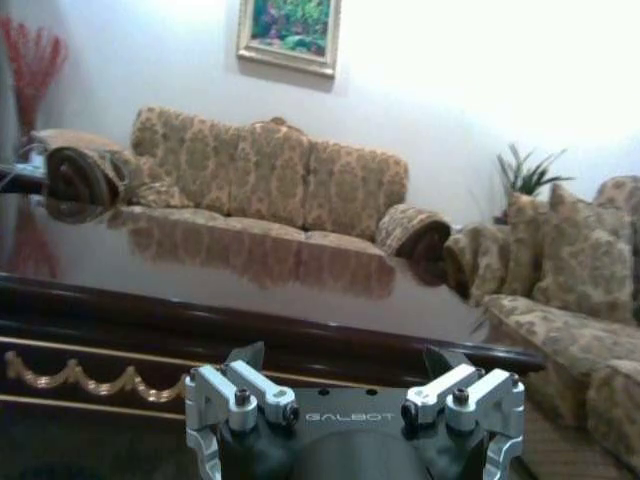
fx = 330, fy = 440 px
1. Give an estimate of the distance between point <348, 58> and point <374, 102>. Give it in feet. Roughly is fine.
1 ft
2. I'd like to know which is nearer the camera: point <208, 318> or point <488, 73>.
Point <208, 318>
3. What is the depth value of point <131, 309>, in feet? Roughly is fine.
2 ft
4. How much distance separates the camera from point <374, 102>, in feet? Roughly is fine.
9 ft
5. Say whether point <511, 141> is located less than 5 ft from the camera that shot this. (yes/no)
No
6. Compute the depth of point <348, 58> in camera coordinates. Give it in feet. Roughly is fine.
9 ft
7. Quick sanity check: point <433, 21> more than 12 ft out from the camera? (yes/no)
No
